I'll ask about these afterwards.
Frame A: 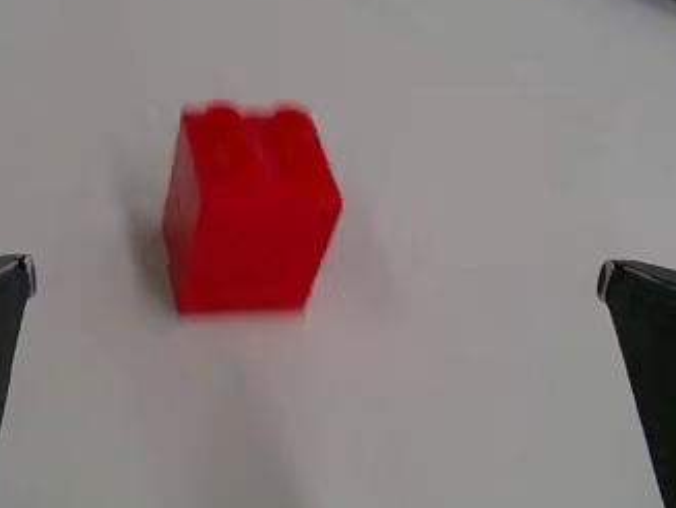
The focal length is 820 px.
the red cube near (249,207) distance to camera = 0.169 m
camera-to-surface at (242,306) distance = 0.192 m
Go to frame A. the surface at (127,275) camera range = 0.193 m
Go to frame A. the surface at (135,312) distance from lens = 0.186 m
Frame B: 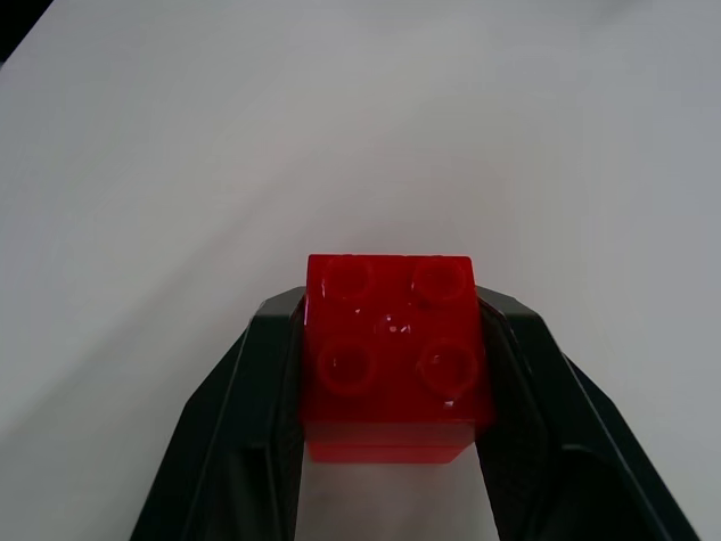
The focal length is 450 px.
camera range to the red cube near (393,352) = 0.074 m
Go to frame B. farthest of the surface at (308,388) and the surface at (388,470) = the surface at (388,470)
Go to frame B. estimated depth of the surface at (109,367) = 0.111 m
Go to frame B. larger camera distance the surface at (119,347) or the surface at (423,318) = the surface at (119,347)
